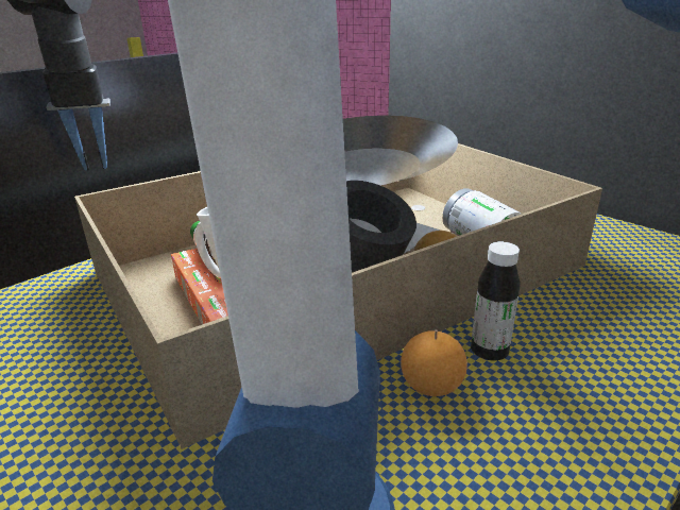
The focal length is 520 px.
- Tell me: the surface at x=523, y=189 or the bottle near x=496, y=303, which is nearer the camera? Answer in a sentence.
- The bottle near x=496, y=303 is the nearer one.
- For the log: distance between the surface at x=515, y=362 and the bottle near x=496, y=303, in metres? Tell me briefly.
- Roughly 0.080 m in a straight line.
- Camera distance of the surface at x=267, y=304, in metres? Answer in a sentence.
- I'd estimate 0.257 m.
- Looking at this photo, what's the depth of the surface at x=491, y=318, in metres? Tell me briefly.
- 0.555 m from the camera.
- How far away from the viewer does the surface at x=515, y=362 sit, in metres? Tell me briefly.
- Maybe 0.575 m.
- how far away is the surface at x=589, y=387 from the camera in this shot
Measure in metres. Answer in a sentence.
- It's about 0.538 m away.
